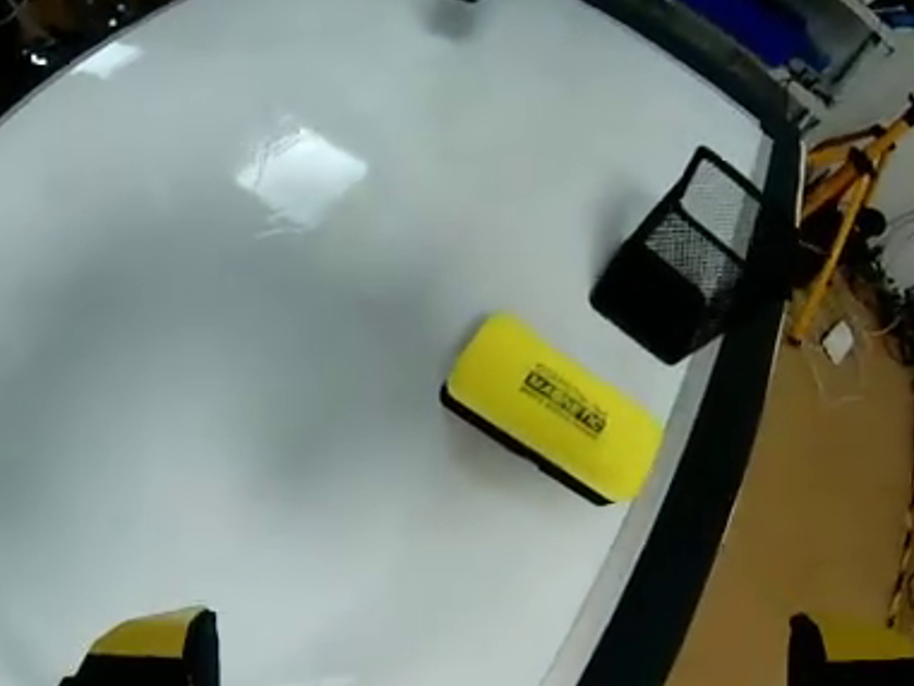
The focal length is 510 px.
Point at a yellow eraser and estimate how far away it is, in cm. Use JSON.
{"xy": [591, 437], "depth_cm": 24.2}
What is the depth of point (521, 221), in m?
0.309
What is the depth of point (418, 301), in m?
0.267
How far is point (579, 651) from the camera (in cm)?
23.0
